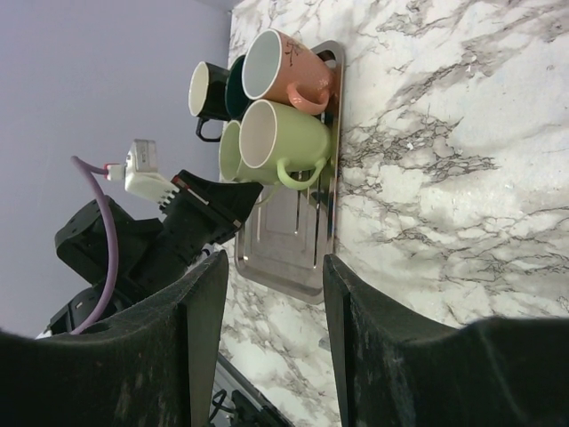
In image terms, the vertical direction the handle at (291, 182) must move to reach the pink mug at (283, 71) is up.
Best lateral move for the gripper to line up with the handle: right.
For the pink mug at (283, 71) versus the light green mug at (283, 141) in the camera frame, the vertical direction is up.
